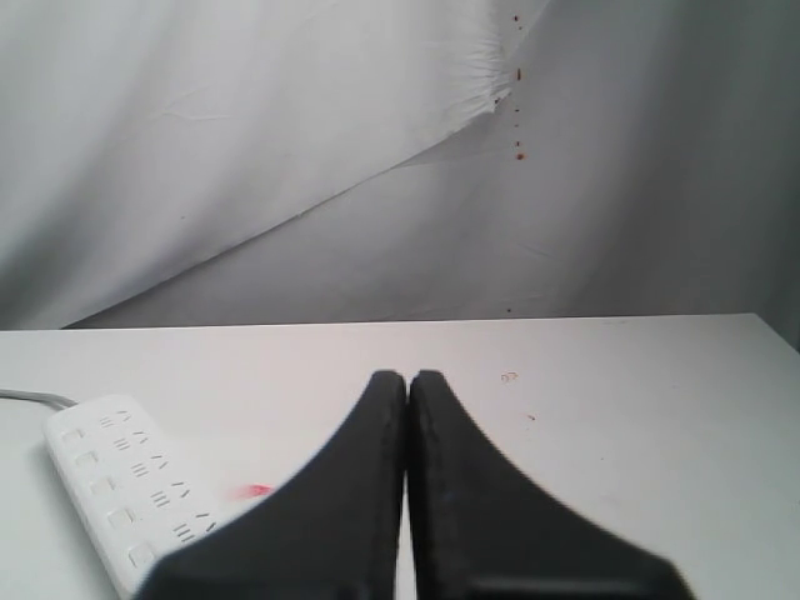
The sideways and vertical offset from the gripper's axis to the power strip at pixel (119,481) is 0.191 meters to the left and 0.210 meters down.
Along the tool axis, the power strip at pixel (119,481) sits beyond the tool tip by 0.252 meters.
